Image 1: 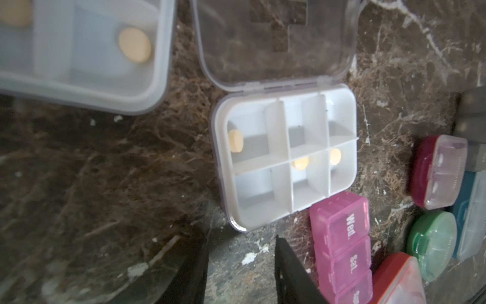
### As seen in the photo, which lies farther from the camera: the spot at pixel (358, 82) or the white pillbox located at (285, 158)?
spot at pixel (358, 82)

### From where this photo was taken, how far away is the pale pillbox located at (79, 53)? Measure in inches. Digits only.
2.5

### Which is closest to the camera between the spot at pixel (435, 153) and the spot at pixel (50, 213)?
spot at pixel (50, 213)

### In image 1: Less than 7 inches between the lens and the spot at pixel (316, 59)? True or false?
True.

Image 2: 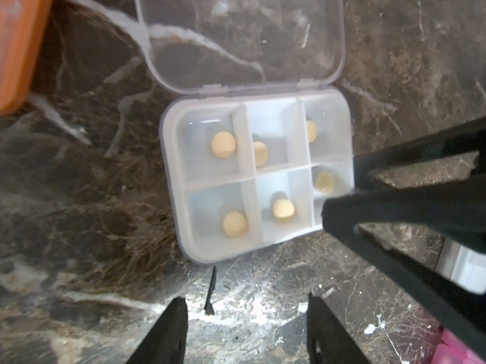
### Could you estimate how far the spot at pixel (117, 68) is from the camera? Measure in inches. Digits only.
3.8

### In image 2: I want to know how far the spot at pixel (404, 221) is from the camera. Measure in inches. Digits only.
3.3

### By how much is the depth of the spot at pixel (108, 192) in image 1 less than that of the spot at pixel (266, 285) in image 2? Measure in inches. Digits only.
2.2

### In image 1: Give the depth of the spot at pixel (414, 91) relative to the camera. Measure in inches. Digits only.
6.4

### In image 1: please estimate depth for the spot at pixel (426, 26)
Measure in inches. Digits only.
6.2

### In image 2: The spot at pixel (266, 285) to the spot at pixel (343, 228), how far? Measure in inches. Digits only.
2.2

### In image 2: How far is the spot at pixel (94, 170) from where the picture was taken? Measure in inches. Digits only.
3.8

